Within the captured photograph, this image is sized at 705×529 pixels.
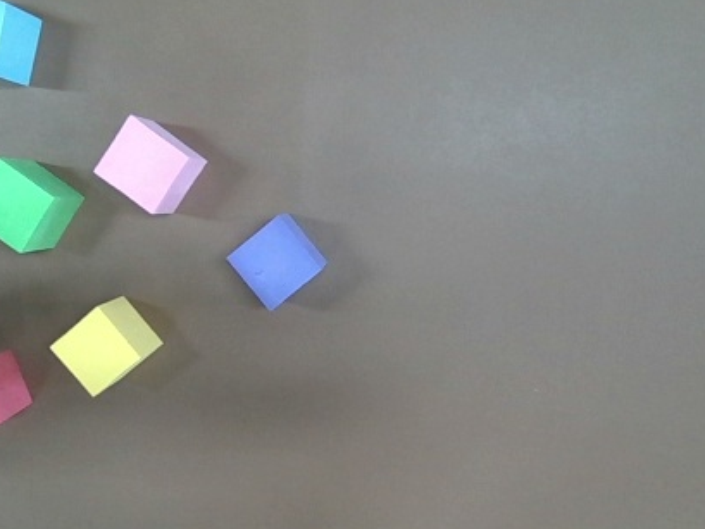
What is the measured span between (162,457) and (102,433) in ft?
0.215

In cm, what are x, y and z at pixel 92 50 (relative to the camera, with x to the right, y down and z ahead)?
(-23.8, -19.5, 62.8)

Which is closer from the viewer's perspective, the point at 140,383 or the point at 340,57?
the point at 340,57

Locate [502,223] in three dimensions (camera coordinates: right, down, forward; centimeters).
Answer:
(14.0, -3.8, 62.3)

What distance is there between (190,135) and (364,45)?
0.588 ft

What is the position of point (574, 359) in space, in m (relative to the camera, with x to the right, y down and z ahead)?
(0.214, 0.092, 0.633)

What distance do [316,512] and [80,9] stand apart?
0.529 meters

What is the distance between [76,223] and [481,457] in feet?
1.493

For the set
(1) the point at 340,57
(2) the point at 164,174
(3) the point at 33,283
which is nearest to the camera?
(2) the point at 164,174

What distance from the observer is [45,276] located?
654 millimetres

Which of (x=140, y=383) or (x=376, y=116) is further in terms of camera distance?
(x=140, y=383)

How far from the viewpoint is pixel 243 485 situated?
66.6 cm

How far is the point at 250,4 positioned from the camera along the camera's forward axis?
615mm

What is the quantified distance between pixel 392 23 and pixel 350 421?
1.228ft

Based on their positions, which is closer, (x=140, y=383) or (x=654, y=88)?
(x=654, y=88)

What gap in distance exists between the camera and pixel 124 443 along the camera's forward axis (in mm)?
668

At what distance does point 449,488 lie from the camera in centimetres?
65.4

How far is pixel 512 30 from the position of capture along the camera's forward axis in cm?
60.4

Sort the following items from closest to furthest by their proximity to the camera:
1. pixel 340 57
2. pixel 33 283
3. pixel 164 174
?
1. pixel 164 174
2. pixel 340 57
3. pixel 33 283

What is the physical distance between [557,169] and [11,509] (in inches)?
25.48

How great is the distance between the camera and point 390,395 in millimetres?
647

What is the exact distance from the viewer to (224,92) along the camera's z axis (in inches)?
24.60

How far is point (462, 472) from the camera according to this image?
652 mm
